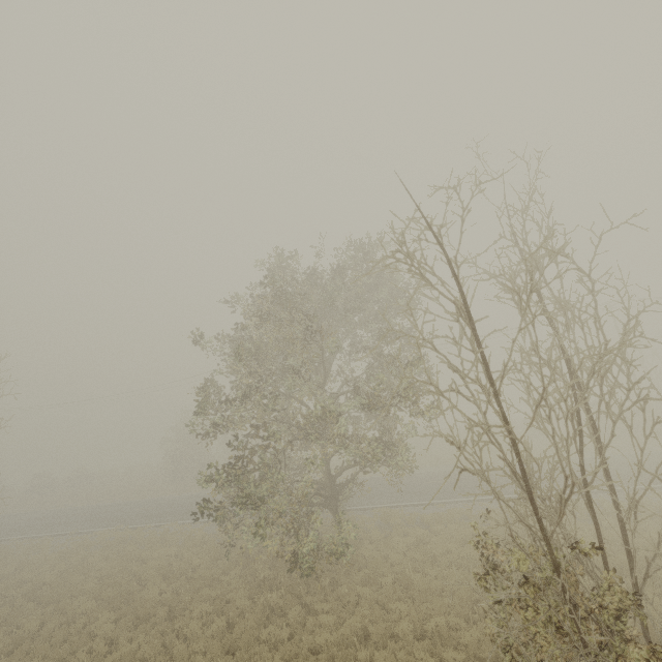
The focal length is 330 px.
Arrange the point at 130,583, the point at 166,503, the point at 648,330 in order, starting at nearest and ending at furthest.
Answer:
the point at 130,583
the point at 166,503
the point at 648,330

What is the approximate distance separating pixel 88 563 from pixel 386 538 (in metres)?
16.1

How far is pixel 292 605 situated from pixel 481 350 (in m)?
11.7

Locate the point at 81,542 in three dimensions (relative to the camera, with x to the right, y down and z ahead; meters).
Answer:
(-15.42, 13.06, 20.44)

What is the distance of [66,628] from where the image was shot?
12211mm

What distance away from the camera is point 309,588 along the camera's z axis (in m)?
12.6

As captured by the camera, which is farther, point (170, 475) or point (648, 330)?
point (648, 330)

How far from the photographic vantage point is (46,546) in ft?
67.8

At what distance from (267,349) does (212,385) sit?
2790 mm

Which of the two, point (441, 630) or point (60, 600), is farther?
point (60, 600)

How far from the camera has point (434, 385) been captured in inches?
193

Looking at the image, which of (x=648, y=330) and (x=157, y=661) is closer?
(x=157, y=661)

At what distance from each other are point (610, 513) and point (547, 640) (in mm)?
14344

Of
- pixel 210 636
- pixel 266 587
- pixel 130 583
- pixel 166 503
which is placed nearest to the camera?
pixel 210 636

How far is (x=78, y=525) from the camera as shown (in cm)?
2464

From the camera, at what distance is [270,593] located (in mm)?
12086

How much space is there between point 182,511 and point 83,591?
10200 millimetres

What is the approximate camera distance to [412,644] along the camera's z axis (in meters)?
9.16

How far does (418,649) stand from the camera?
9016mm

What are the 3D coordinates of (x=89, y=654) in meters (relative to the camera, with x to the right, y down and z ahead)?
(-7.32, 9.80, 10.03)

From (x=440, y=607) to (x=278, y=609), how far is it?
5.44 meters
